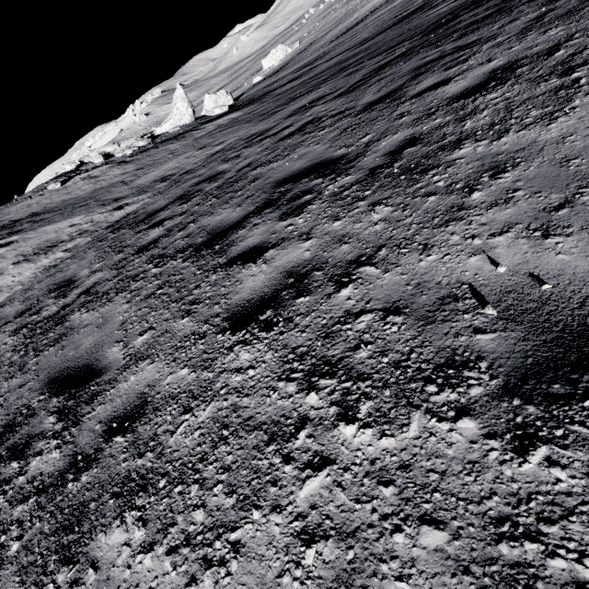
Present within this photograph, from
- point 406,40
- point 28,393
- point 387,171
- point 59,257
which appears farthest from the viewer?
point 406,40

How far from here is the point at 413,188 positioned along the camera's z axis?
2.87m

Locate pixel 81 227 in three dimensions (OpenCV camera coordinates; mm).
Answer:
(-6777, -2122, 9367)

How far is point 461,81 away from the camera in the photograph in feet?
14.1

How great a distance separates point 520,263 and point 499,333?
1.74 feet

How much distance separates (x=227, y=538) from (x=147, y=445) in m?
0.99

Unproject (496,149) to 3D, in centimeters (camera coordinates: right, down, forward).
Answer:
(184, -132, 269)

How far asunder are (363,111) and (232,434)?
5.91m

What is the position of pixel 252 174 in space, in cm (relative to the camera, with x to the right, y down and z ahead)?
(-85, -242, 595)

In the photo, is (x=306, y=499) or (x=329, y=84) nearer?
(x=306, y=499)

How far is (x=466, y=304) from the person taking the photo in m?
1.74

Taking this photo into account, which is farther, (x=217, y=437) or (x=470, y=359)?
(x=217, y=437)

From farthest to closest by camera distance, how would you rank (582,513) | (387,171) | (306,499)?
1. (387,171)
2. (306,499)
3. (582,513)

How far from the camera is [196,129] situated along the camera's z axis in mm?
17359

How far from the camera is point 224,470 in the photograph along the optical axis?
1.72 metres

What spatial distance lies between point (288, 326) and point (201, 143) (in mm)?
13125

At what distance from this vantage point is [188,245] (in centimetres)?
470

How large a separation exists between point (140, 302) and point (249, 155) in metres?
4.96

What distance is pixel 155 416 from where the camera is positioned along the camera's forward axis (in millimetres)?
2293

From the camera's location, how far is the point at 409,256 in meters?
2.23

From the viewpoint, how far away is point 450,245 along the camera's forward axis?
2.12 metres

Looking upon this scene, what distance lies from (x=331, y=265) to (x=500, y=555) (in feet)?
6.53

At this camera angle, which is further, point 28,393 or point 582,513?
point 28,393
